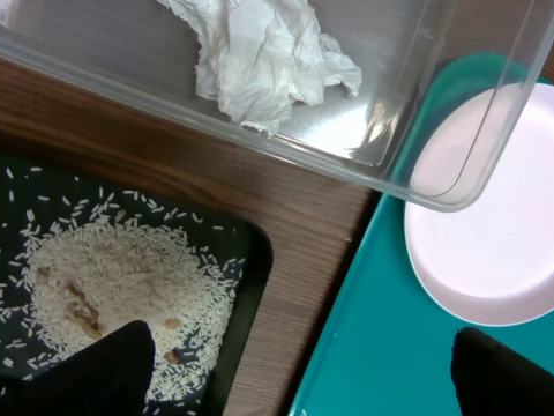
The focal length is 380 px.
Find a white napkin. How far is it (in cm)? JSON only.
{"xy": [271, 61], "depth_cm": 21.1}
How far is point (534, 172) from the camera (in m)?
0.301
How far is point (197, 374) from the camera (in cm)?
27.7
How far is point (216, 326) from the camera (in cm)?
27.2
